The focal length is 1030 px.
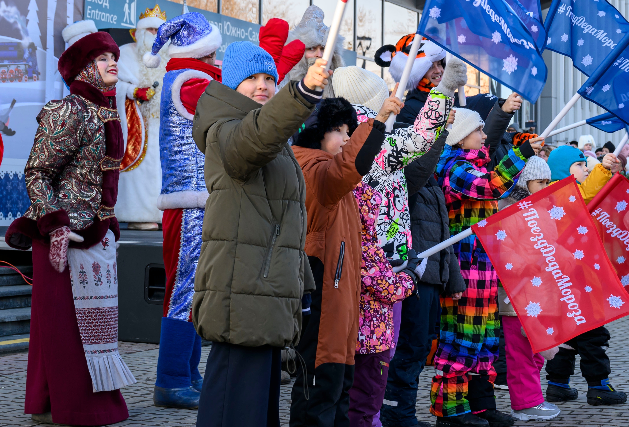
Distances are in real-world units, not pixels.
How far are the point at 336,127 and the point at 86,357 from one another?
2.12m

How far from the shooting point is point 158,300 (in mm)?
8902

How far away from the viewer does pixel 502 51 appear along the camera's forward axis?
5.58 meters

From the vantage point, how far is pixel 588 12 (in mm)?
7124

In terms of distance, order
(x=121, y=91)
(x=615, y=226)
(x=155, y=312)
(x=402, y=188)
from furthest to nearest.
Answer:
1. (x=121, y=91)
2. (x=155, y=312)
3. (x=615, y=226)
4. (x=402, y=188)

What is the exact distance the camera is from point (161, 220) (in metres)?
12.0

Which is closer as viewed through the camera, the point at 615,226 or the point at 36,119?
the point at 615,226

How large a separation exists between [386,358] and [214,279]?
133 cm

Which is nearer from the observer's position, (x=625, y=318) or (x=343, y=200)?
(x=343, y=200)

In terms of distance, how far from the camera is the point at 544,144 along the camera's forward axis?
27.7ft

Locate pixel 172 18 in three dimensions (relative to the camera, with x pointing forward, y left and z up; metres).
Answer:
(8.74, 1.21, 1.66)

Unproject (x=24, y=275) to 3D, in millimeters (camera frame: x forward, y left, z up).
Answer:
(9410, 2638, -562)

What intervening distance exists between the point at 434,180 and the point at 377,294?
3.94 feet

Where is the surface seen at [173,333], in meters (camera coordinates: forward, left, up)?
(6.43, 0.87, -0.74)

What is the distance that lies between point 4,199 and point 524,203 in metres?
6.79

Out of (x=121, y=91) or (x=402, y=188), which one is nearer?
(x=402, y=188)

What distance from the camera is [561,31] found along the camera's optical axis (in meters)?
7.11

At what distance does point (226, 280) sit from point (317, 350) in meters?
0.72

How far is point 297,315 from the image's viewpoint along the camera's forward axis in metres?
4.13

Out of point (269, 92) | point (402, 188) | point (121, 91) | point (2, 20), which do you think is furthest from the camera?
point (121, 91)

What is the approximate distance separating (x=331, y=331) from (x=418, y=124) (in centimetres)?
105

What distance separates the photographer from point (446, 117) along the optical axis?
4.83m

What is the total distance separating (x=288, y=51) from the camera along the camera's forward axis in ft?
19.7
